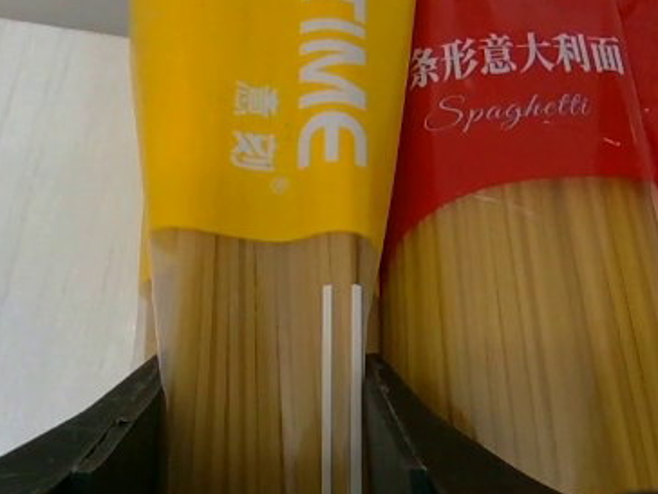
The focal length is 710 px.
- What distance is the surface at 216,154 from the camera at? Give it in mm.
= 143
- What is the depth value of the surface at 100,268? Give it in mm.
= 175
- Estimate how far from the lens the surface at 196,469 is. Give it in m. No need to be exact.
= 0.12
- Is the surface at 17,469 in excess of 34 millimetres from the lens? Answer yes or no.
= Yes
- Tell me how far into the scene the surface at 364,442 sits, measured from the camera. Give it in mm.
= 125
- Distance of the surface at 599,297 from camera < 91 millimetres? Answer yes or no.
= No
